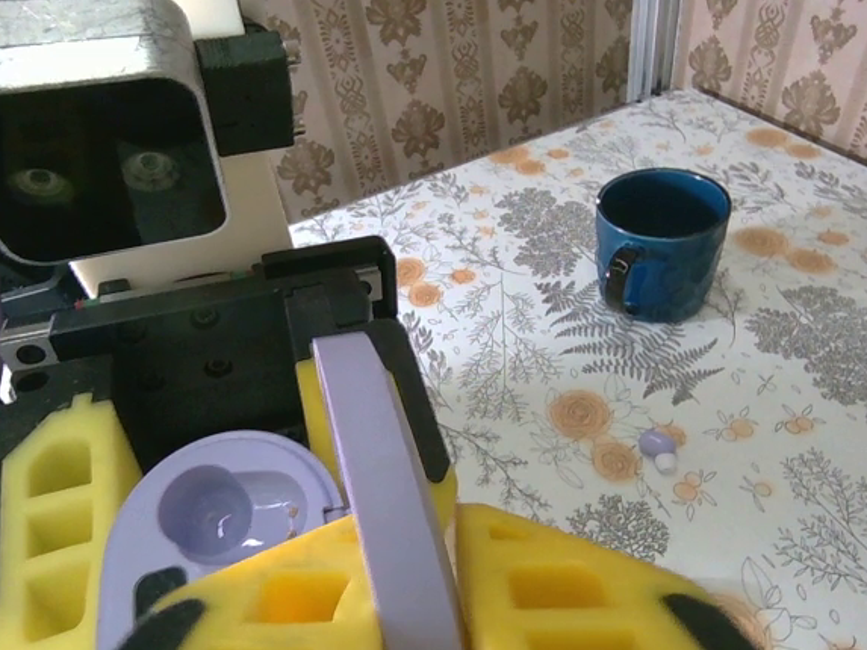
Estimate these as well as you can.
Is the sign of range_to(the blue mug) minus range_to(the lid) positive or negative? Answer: positive
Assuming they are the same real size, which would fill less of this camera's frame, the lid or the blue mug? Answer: the blue mug
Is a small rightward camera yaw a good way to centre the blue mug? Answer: yes
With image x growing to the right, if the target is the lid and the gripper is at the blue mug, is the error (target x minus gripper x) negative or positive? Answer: negative
